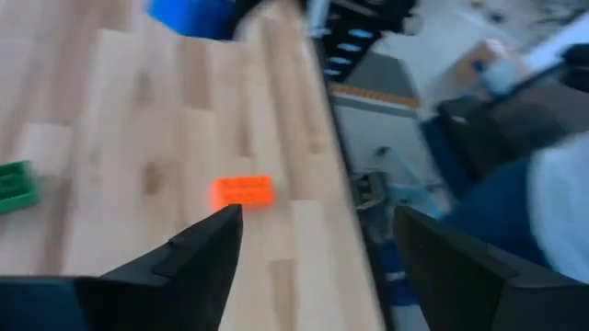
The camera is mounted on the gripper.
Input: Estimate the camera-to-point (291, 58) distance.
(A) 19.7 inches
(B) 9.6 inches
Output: A
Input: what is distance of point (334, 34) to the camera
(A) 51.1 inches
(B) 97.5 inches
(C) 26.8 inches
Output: C
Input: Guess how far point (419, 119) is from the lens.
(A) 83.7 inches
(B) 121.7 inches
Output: A
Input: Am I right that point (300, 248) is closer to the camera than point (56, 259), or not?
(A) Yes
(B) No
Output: B
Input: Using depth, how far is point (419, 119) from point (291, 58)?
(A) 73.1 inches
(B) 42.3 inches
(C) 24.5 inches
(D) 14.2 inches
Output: A
